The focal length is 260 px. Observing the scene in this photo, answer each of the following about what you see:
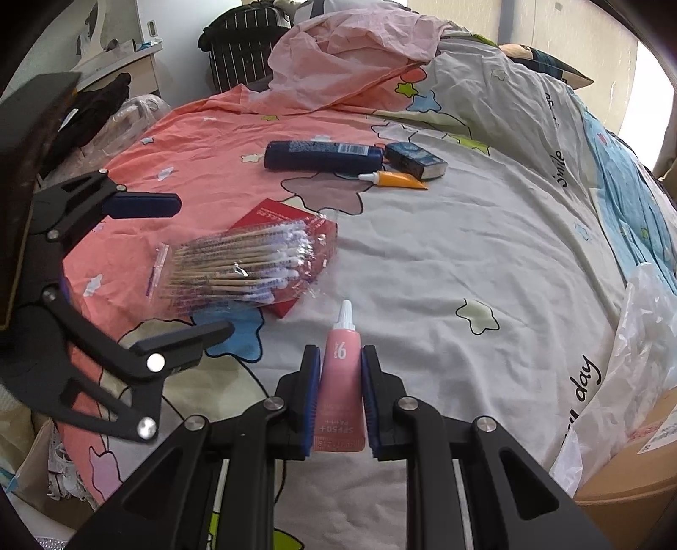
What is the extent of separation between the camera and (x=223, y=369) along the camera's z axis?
0.155m

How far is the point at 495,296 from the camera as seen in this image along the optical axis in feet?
0.573

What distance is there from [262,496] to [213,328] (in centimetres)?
8.7

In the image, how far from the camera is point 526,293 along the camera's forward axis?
0.174m

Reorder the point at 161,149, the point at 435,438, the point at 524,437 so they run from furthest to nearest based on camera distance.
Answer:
the point at 161,149, the point at 524,437, the point at 435,438

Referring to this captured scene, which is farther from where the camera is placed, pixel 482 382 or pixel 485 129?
pixel 485 129

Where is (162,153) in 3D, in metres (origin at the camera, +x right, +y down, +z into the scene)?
(-0.320, -0.245, 0.342)

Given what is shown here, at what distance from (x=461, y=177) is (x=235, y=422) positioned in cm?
31.9

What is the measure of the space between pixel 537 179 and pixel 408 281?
11.82 inches

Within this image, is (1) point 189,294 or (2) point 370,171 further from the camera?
(2) point 370,171

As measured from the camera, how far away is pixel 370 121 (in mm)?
358

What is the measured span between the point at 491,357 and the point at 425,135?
0.316m

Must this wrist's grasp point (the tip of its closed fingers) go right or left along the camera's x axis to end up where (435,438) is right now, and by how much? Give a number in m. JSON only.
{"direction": "right", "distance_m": 0.026}

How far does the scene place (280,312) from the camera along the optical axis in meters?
0.169

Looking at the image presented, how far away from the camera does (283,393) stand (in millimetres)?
89

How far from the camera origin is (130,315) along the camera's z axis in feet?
0.577

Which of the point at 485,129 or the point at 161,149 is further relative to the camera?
the point at 161,149

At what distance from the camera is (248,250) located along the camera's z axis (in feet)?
0.471

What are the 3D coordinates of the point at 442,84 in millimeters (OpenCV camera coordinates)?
(175, -347, 314)

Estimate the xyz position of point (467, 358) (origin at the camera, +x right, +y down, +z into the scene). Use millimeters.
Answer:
(79, 43, 143)

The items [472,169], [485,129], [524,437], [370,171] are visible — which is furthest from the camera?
[485,129]

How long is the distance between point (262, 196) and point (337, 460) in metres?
0.242

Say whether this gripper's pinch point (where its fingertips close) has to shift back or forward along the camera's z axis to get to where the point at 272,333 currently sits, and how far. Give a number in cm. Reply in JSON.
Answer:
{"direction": "forward", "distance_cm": 3.9}

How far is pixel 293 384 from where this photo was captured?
0.094 meters

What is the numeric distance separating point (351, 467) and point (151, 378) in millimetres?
111

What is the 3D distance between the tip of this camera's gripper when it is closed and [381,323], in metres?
0.046

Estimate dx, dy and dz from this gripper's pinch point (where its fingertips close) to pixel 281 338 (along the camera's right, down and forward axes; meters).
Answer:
(-0.039, -0.004, 0.037)
